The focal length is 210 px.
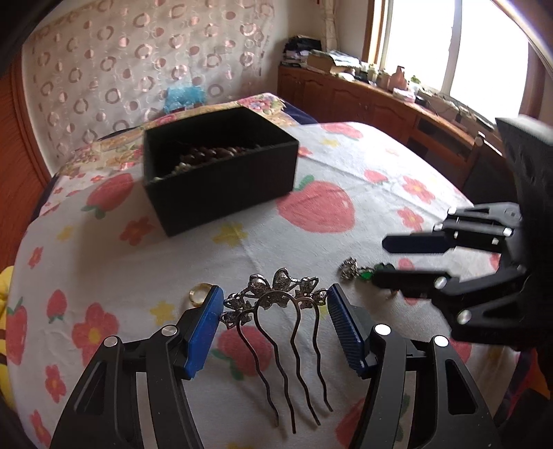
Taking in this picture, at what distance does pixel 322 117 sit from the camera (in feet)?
5.080

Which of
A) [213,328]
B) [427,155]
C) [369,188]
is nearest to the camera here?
[213,328]

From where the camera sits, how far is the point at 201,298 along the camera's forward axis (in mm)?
132

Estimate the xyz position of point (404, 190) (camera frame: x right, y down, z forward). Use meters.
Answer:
(0.162, -0.057, 0.230)

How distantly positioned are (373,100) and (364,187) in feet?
4.262

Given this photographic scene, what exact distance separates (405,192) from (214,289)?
242 mm

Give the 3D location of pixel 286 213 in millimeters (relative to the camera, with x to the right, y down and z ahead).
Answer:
(9, -19, 188)

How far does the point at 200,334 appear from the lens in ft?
0.254

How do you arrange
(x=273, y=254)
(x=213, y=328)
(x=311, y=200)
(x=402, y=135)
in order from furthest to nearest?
(x=402, y=135) > (x=311, y=200) > (x=273, y=254) > (x=213, y=328)

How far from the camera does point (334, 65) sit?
3.908 ft

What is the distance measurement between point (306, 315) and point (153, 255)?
0.125 meters

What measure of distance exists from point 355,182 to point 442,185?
0.177 meters

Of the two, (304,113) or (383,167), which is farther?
(304,113)

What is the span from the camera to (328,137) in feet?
0.993

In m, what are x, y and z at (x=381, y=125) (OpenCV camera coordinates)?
(0.685, -0.715, 1.127)

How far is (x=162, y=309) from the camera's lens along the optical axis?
0.405ft

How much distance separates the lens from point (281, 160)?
16.8cm

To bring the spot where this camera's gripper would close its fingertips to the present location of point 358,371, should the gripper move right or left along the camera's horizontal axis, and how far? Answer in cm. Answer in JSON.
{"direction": "right", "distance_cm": 3.1}

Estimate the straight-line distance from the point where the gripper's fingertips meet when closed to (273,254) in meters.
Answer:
0.035

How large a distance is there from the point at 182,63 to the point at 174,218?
1.970m

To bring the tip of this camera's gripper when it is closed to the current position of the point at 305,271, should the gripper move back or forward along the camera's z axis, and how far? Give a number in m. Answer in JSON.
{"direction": "forward", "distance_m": 0.021}

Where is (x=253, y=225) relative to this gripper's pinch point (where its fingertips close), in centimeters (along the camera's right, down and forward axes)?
(-1.8, -4.3, 4.7)

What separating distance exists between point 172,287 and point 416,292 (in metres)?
0.161

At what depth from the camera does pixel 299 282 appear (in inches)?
4.56

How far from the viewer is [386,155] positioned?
287 millimetres

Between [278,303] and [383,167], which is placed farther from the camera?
[383,167]
